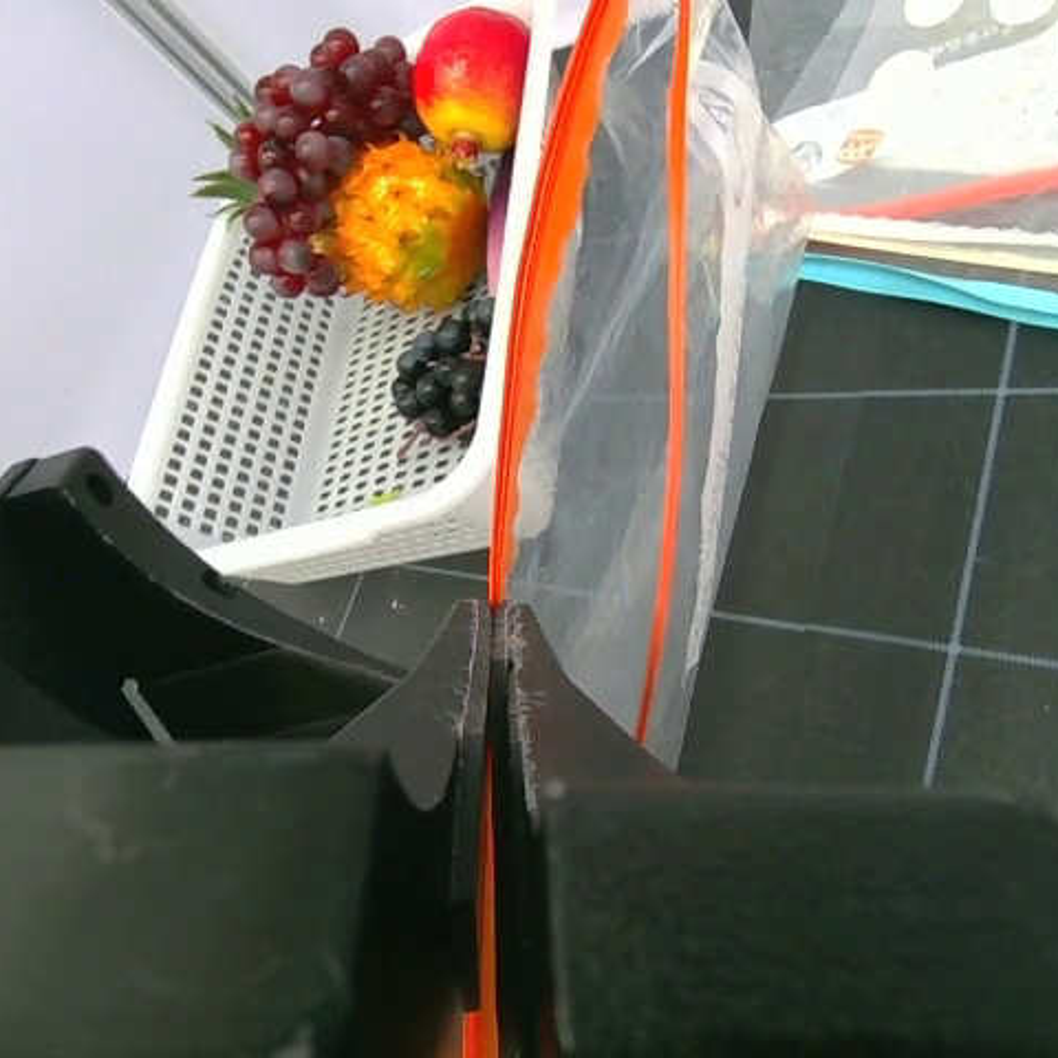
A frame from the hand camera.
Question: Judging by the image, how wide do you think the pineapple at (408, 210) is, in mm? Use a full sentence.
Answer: The span of the pineapple at (408, 210) from edge to edge is 90 mm.

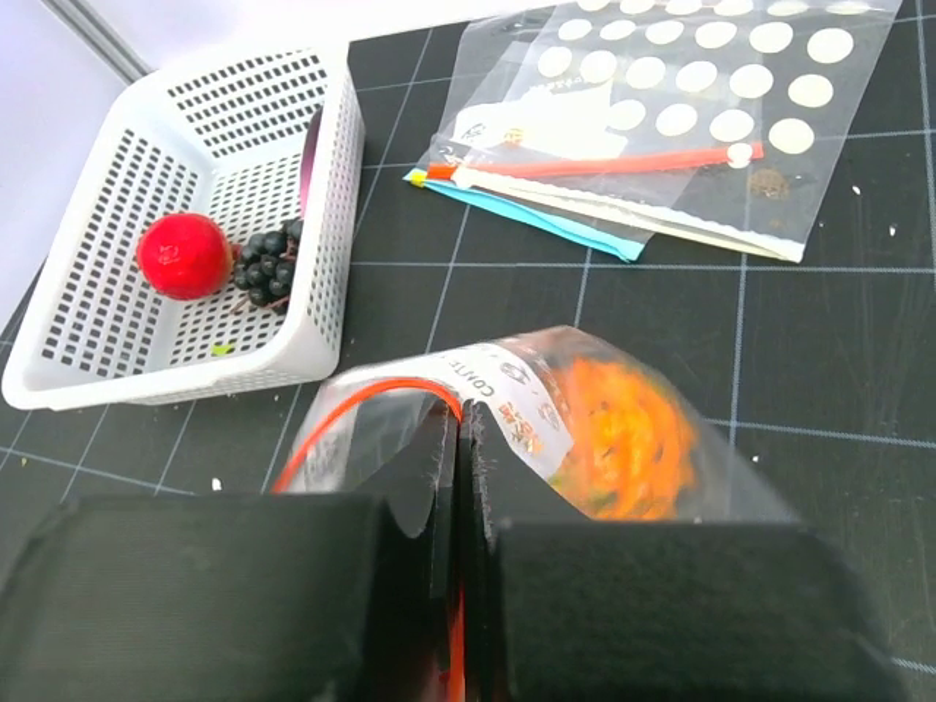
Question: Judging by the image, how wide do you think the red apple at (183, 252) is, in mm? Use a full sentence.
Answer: The span of the red apple at (183, 252) from edge to edge is 73 mm.

